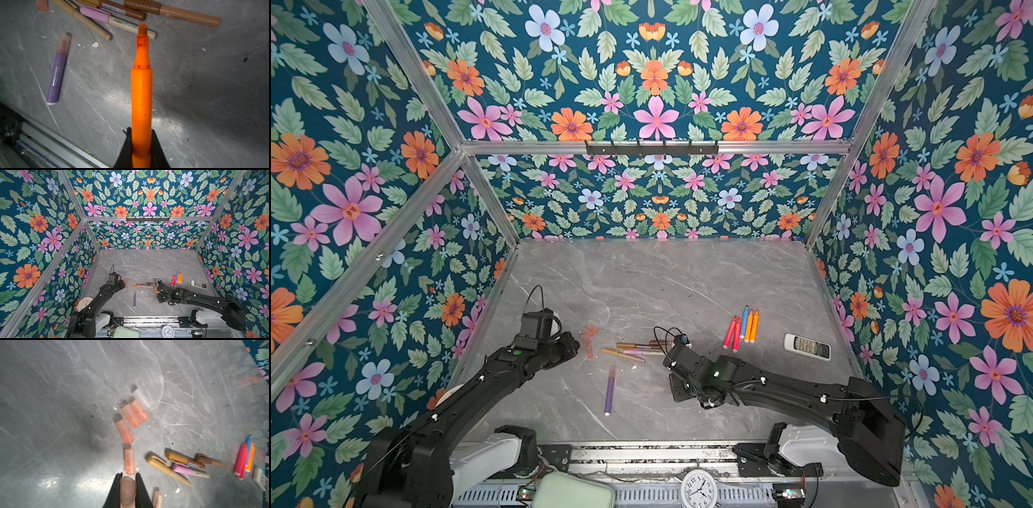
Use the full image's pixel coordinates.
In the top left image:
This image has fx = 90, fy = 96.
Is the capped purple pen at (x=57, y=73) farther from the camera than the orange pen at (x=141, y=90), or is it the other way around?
the capped purple pen
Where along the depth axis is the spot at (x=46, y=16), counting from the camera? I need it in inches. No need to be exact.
approx. 8 in
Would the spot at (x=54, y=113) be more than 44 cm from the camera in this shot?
nope
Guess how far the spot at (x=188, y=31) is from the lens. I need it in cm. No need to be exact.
approx. 14 cm
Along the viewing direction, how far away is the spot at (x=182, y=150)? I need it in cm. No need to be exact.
approx. 15 cm
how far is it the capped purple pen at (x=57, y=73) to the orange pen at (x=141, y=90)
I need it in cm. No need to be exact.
approx. 20 cm
